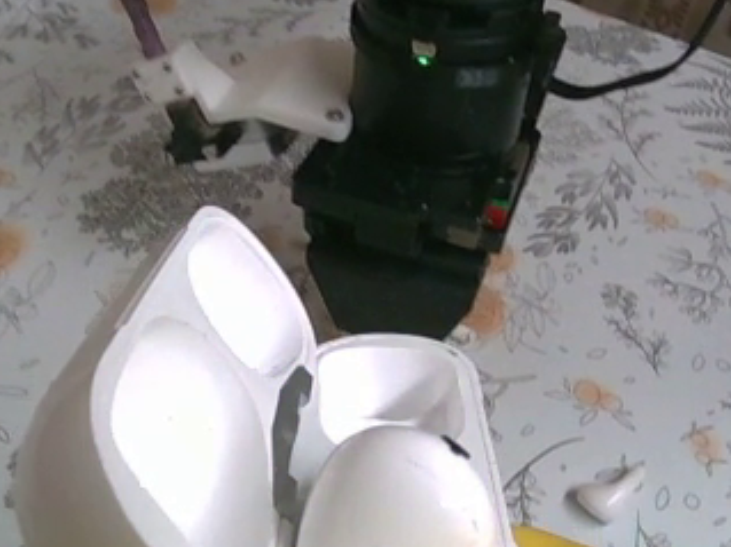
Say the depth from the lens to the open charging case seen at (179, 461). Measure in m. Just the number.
0.066
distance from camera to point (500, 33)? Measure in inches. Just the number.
10.0
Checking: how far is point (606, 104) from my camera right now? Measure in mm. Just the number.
540
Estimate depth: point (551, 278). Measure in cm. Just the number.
41.2
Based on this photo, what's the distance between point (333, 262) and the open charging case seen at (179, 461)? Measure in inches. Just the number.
9.2
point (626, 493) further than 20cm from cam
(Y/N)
Y.
